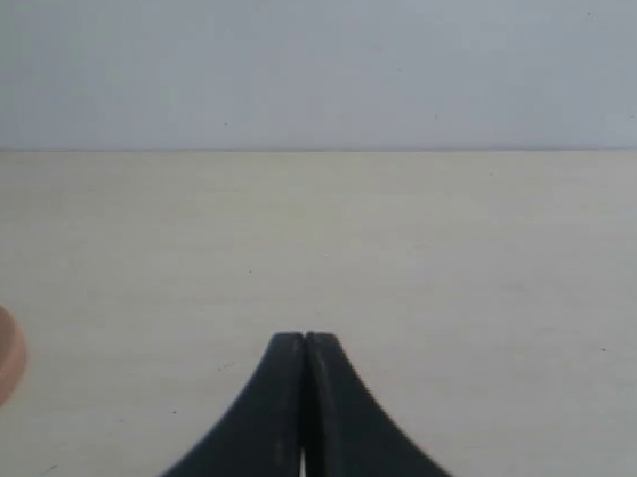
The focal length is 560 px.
Between the spot at (26, 360) and the spot at (456, 465), which is further from where the shot was taken? the spot at (26, 360)
Need depth of the spot at (396, 337) from the camera. Use mm. 401 mm
Estimate depth: the spot at (41, 237). Use mm. 495 mm
At what distance from the camera does the spot at (258, 176) appear? Use mm. 618 mm
quick q: the spot at (228, 264) under 250 mm from the cam? nope
